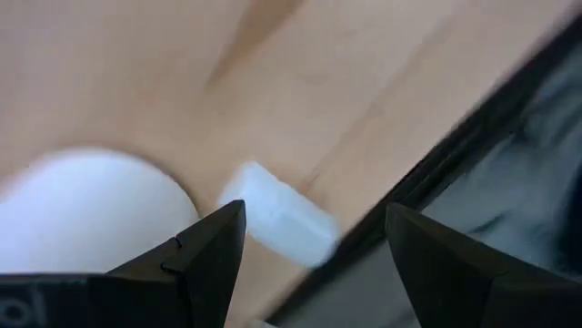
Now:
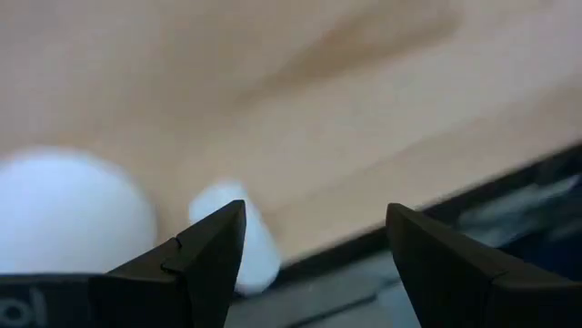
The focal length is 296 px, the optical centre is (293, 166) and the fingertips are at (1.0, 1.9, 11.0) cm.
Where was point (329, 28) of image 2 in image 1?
out of view
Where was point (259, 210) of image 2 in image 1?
[291, 185]
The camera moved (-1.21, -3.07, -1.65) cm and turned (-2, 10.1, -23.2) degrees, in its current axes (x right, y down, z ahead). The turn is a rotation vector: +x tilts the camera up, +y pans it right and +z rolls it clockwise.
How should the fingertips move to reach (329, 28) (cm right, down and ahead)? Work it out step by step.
Match in image 1: out of view, so can't triangulate
Depth by eye ≈ 13.6 cm
Right of the camera = (x − centre x) × depth / focal length = (329 − 293) × 13.6 / 296 = 1.7 cm
Down from the camera = (y − centre y) × depth / focal length = (28 − 166) × 13.6 / 296 = -6.3 cm
From the fingertips = (right, down, depth) − fingertips = (1.7, -6.3, 13.6) − (1.0, 1.9, 11.0) = (0.7, -8.2, 2.6) cm
Between the fingers? no
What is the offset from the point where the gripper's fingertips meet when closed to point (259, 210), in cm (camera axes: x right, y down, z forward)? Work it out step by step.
Match in image 1: (291, 185)
Lens distortion: small
With the camera's turn undone = (291, 185) rotated by (2, -10.1, 23.2) degrees = (234, 162)
Parallax in y = 162 − 210 = -48 px
Pixels from centre = 162 − 166 = -4 px
Depth = (focal length × move down − pixels from centre × move ahead) / parallax = (296 × (-3.07) − (-4) × (-1.65)) / (-48) = (-908.72 − 6.6) / (-48) = -915.32 / (-48) = 19.1 cm
Right of the camera = (x − centre x) × depth / focal length = (259 − 293) × 19.1 / 296 = -2.2 cm
Down from the camera = (y − centre y) × depth / focal length = (210 − 166) × 19.1 / 296 = 2.8 cm
From the fingertips = (right, down, depth) − fingertips = (-2.2, 2.8, 19.1) − (1.0, 1.9, 11.0) = (-3.2, 0.9, 8.1) cm
Between the fingers? no
